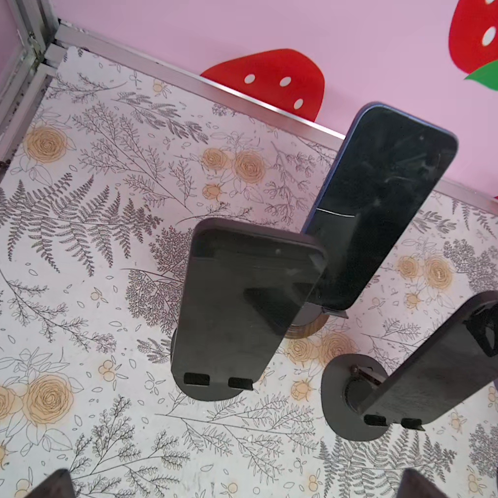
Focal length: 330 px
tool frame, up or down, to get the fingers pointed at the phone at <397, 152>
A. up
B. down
A.
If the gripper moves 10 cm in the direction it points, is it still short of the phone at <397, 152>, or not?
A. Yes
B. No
A.
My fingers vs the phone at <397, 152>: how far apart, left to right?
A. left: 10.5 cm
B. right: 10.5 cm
B.
